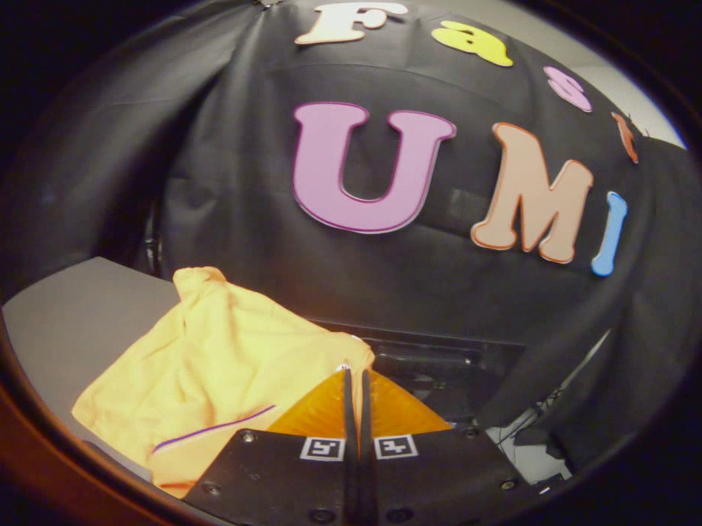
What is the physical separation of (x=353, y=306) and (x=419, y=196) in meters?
0.30

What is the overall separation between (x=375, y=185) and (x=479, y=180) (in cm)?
20.1

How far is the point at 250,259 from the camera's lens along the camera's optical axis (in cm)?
52.5

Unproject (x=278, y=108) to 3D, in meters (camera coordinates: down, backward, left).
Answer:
(-0.356, -0.386, 0.148)

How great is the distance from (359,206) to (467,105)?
1.069 feet

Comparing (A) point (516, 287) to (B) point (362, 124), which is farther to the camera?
(A) point (516, 287)

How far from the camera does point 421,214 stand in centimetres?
43.9

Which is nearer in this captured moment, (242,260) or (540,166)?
(540,166)

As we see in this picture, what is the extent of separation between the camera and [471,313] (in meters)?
0.51

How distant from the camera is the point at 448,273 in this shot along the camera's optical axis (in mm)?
482

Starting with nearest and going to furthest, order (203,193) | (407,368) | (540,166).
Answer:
(407,368) < (540,166) < (203,193)

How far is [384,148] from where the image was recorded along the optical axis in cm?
40.3

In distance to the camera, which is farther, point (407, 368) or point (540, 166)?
point (540, 166)

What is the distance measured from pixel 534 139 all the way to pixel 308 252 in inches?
22.07

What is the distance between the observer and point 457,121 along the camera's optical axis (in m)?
0.36

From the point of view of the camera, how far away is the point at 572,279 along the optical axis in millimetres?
462

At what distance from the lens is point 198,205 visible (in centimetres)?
47.1

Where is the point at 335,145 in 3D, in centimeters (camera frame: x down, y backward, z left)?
(-24.9, -41.1, 3.0)

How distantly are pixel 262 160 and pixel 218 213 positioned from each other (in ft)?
0.53

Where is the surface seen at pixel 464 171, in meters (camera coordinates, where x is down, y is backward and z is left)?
(-0.197, -0.395, -0.208)

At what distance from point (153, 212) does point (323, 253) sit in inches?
18.67

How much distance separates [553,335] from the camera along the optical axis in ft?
1.73

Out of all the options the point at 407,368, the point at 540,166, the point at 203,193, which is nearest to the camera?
the point at 407,368
